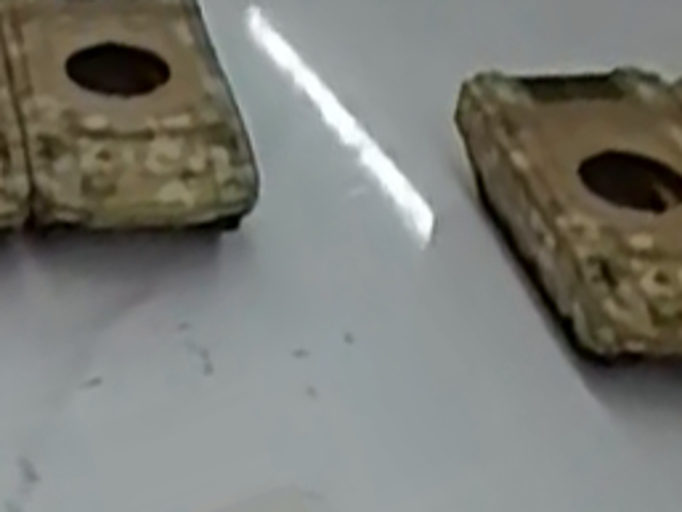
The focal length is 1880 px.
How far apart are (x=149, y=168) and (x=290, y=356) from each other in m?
0.052

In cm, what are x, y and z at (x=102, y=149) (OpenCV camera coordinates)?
(-5.2, -2.3, 40.7)

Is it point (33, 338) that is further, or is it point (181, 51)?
point (181, 51)

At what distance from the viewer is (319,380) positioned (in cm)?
39.3

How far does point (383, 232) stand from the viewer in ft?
1.440

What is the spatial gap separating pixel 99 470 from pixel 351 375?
0.062 metres

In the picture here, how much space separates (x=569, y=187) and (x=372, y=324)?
0.173 ft

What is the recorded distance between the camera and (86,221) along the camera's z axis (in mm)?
400

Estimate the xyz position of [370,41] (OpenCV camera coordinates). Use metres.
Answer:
(0.014, -0.106, 0.942)

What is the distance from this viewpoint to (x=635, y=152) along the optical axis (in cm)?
43.8

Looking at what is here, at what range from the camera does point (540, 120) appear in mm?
441

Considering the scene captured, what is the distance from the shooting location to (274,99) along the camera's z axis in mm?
463

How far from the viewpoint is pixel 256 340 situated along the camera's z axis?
399 mm

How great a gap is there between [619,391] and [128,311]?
0.342 feet

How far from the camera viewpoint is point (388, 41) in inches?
37.23

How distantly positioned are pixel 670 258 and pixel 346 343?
0.070 m

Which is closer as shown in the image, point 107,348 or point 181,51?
point 107,348

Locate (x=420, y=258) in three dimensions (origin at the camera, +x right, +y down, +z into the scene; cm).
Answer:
(1.8, 0.1, 43.2)

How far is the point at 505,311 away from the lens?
41.2 cm

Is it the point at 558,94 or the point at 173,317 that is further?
the point at 558,94
